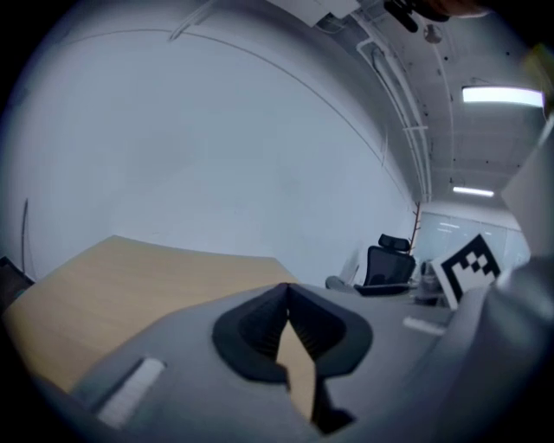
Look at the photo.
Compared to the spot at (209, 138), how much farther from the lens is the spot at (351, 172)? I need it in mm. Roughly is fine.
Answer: Just about 597 millimeters.
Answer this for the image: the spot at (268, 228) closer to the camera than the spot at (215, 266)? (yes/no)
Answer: no
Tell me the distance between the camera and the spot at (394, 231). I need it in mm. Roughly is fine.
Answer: 2212 millimeters or so.
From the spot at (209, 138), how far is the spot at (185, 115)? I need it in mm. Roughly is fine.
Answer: Straight line: 182 millimeters.
